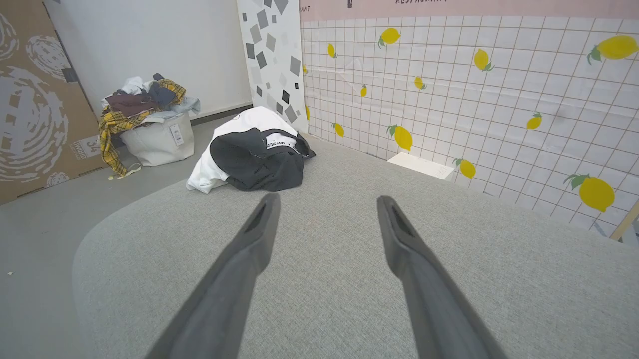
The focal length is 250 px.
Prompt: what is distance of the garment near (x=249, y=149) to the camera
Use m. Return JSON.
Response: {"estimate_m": 0.38}

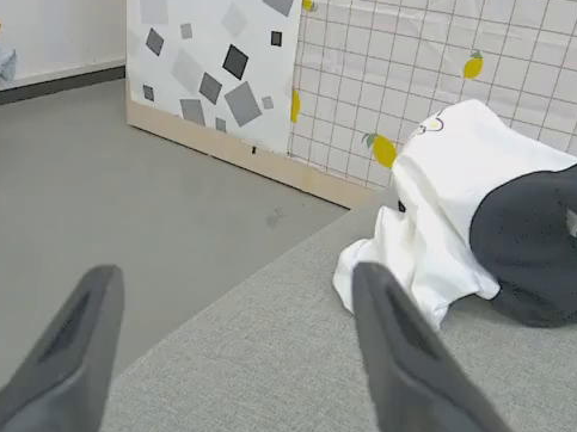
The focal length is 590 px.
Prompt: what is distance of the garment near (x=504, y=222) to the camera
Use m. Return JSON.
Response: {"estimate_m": 0.37}

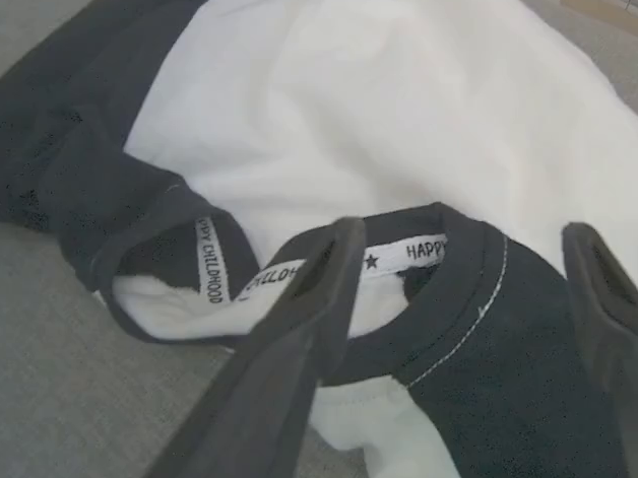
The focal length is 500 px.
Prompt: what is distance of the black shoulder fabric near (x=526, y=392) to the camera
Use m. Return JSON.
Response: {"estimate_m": 0.15}

